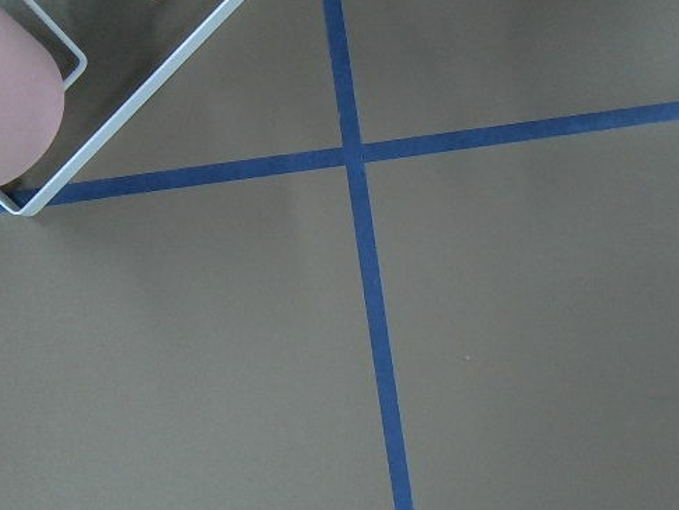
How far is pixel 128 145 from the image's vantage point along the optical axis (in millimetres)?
345

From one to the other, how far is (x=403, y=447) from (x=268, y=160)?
168 mm

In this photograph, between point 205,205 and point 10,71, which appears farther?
point 205,205

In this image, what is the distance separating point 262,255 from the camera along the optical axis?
344mm

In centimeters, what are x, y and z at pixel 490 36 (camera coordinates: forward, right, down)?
(34.3, 8.0, -11.5)

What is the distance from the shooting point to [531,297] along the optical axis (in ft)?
1.120

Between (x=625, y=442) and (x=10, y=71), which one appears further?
(x=625, y=442)

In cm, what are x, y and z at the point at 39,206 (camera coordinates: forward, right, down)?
(34.4, -15.4, -2.4)

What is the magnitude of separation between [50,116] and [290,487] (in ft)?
0.700

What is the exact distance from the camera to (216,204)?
34.5 cm

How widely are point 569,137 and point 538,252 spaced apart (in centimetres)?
6.4

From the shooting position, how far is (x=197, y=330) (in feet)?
1.129

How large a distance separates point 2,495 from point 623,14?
0.415 m

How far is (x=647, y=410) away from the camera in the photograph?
0.340 meters

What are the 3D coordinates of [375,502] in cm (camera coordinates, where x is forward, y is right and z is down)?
(34.2, 1.9, 13.2)

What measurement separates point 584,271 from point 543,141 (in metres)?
0.073

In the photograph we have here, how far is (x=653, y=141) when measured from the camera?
34.1 cm

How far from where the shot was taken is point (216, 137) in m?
0.345

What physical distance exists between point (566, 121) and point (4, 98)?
0.862ft

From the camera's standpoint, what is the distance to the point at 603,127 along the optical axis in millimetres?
341

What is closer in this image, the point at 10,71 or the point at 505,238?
the point at 10,71
